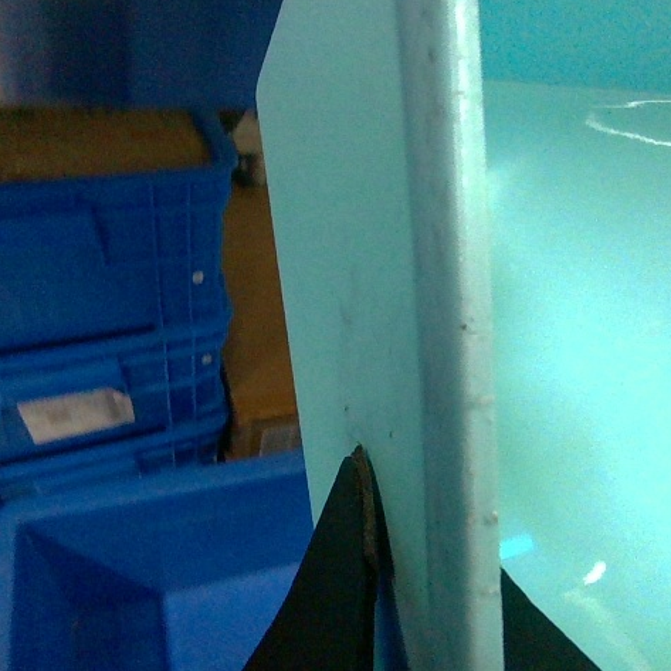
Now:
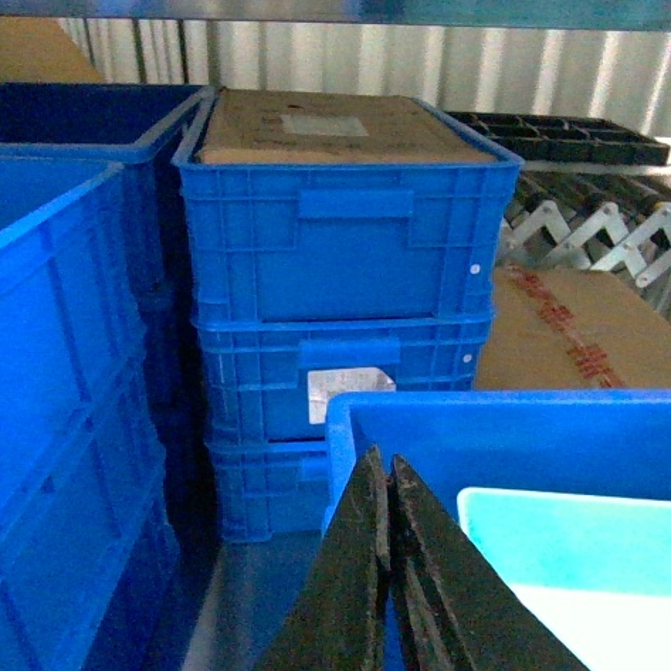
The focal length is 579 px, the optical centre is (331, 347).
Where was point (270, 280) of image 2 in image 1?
out of view
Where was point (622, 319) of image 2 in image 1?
hidden
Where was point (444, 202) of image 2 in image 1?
[143, 213]
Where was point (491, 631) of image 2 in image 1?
on the gripper
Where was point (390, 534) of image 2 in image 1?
on the gripper
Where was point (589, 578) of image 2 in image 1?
hidden
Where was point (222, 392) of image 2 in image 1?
out of view
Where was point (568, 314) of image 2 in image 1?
hidden
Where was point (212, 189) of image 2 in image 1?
out of view
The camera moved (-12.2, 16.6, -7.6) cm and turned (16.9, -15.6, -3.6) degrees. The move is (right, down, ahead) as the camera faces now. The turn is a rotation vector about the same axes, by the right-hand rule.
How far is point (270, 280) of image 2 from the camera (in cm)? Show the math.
In image 1: out of view, so can't triangulate
Estimated depth ≈ 55.8 cm
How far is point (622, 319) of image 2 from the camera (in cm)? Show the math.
In image 1: hidden, so can't triangulate
Estimated depth ≈ 91.5 cm
